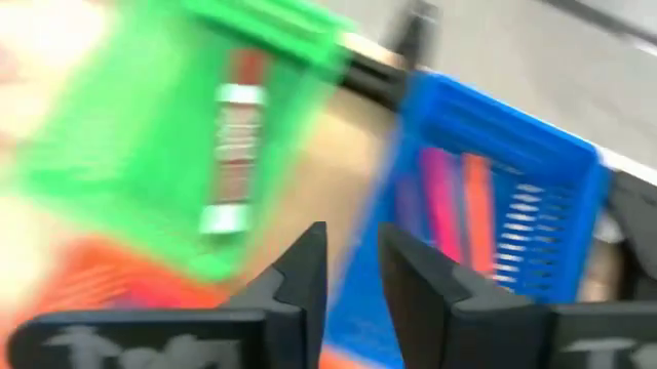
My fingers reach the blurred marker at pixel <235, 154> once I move 0.07m left, 0.00m up and 0.10m forward.
